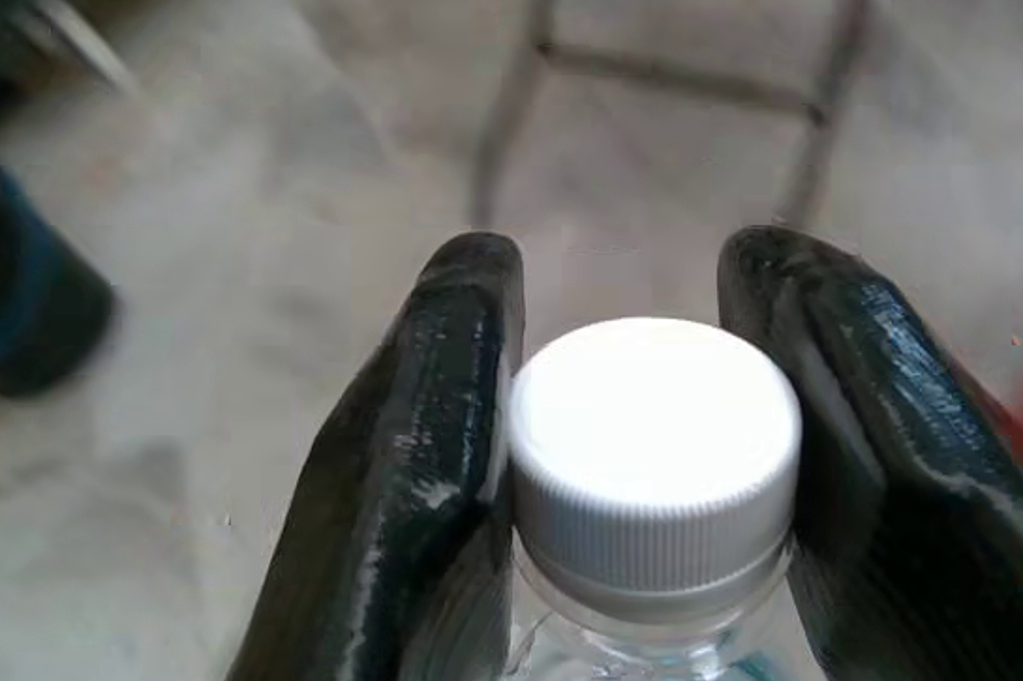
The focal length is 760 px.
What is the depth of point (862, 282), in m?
0.070
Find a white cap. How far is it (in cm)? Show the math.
Location: (657, 426)
Edge pixels: (656, 319), (656, 623)
Size in the image = 623 − 319 = 304 px
Actual size ≈ 2.9 cm
Depth = focal length × actual size / size in the image = 760 × 2.9 / 304 = 7.2 cm
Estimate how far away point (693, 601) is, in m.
0.064
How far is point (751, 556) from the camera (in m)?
0.064
